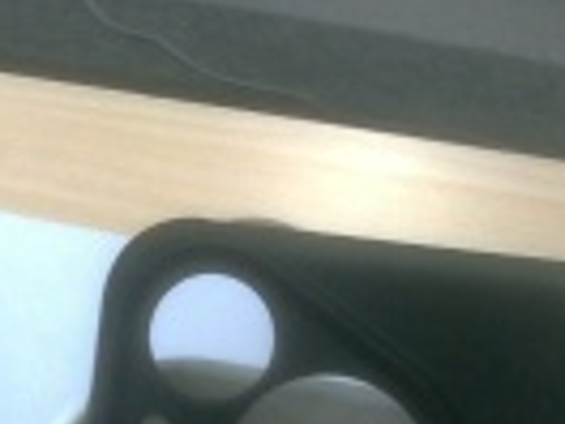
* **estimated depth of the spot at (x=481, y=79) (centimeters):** 154
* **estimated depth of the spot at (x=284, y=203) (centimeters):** 34
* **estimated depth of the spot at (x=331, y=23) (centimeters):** 164
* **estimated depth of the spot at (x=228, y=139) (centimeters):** 37
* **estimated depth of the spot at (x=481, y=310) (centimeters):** 13
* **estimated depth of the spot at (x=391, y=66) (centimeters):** 156
